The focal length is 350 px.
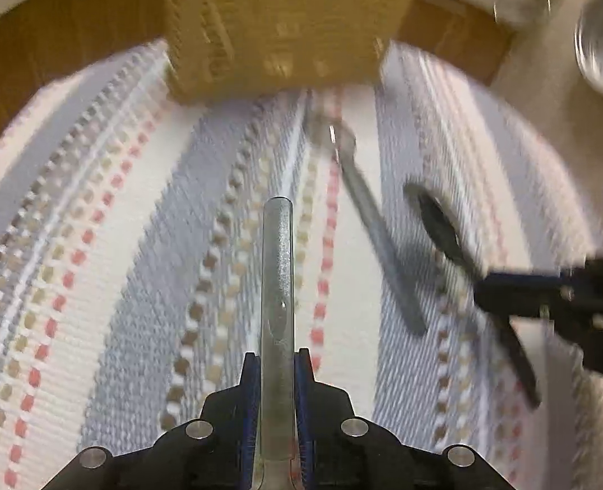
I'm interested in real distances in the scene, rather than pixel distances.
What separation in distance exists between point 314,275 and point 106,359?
0.354 feet

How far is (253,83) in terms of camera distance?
231mm

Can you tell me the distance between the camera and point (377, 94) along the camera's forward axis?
0.922 feet

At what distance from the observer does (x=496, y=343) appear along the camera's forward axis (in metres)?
0.17

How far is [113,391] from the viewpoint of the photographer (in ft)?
0.40

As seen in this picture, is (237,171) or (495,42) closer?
(237,171)

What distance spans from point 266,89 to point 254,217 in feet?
0.38

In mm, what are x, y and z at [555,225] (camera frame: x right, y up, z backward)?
(229, 24, -249)

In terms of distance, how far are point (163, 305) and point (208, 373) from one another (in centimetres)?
3.9

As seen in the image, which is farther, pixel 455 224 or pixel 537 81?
pixel 537 81

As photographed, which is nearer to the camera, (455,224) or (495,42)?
(455,224)

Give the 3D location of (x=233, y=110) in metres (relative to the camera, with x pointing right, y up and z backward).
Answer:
(-0.047, 0.097, -0.231)

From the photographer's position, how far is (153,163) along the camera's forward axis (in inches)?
7.56

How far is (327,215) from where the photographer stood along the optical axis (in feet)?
0.64

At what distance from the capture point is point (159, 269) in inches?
6.20

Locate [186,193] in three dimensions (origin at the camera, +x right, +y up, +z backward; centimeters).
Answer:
(-6.3, 3.0, -18.4)

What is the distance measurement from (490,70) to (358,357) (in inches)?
42.42

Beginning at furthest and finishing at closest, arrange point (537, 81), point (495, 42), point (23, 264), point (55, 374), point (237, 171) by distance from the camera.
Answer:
point (495, 42)
point (537, 81)
point (237, 171)
point (23, 264)
point (55, 374)

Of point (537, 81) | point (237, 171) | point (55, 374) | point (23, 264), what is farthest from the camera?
point (537, 81)

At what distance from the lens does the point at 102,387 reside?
0.12 meters

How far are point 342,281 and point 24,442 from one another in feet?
0.58

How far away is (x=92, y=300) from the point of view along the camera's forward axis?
142mm

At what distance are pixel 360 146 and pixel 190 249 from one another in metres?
0.14
